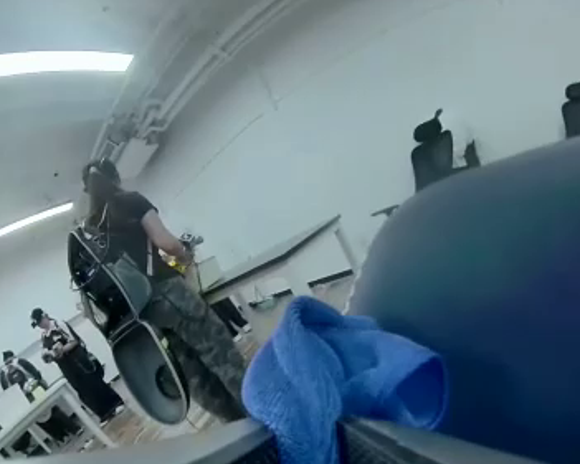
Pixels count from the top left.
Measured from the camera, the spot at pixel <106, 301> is 0.91 meters away.
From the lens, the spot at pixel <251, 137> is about 2.95 meters away.
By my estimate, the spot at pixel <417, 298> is 0.11 meters from the camera.
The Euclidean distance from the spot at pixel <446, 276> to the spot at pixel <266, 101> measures 3.06 meters.
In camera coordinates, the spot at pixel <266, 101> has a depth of 2.75 meters.
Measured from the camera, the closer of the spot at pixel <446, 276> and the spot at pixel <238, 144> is the spot at pixel <446, 276>.
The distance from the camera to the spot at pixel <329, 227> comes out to 1.35 meters.
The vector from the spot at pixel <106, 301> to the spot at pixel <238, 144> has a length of 2.53 meters.
